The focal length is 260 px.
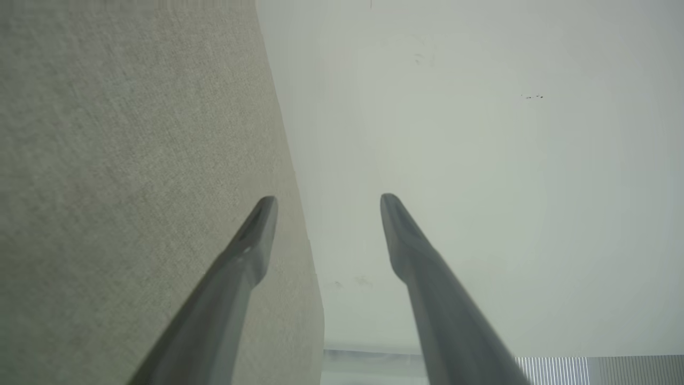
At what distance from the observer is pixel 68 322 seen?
113 mm

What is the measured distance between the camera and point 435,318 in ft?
0.204

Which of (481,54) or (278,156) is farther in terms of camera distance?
(481,54)

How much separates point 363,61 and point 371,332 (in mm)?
1093

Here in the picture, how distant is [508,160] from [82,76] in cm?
76.1

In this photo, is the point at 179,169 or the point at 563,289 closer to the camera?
the point at 179,169

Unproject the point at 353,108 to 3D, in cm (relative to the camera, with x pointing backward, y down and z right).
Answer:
(-60.4, -17.5, 3.1)

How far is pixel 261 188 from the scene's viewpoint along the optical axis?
30.3 centimetres

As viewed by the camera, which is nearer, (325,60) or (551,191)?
(325,60)

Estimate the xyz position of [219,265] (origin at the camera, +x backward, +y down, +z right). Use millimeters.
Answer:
(-73, 23, -34)

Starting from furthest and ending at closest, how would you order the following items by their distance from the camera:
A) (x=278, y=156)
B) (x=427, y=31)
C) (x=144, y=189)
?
(x=427, y=31) → (x=278, y=156) → (x=144, y=189)

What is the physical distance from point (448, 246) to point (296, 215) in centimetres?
57.8

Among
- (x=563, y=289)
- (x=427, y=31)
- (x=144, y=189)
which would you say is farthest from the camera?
(x=563, y=289)

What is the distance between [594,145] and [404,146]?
46.5 centimetres

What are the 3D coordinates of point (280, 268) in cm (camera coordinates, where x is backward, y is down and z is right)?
(-35.4, 11.5, -8.1)

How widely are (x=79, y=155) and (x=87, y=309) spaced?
0.247 feet

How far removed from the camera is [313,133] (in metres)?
0.643

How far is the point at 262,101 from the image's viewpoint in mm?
320

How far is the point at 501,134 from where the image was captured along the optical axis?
0.613m

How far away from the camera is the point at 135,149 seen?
0.146 meters

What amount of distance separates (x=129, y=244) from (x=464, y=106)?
63.2 cm

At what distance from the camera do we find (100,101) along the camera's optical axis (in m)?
0.126

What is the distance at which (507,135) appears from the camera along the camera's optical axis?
2.013 feet
